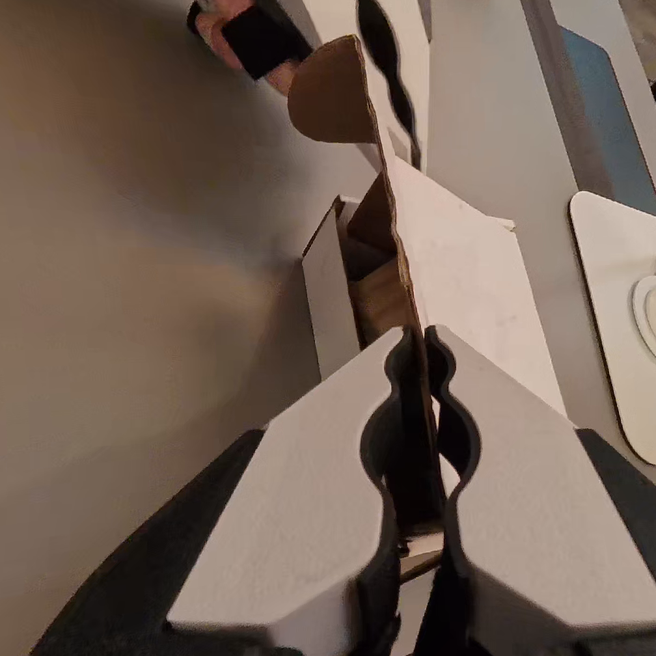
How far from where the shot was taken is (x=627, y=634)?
0.054 metres

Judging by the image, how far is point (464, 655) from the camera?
0.208 m

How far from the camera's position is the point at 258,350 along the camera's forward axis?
255 millimetres

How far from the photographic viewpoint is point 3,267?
233 mm

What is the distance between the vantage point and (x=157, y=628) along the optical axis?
0.210 feet

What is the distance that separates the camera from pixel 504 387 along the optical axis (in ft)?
0.331

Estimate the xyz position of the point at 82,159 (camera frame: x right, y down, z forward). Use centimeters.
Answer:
(-10.2, -7.1, 26.5)

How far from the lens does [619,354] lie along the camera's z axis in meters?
0.349

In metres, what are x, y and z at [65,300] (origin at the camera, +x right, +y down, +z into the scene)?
(-0.100, -0.008, 0.236)

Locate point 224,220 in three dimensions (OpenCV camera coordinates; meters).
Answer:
(-0.046, -0.050, 0.279)

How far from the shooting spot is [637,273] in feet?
1.306

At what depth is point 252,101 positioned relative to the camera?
1.044 ft
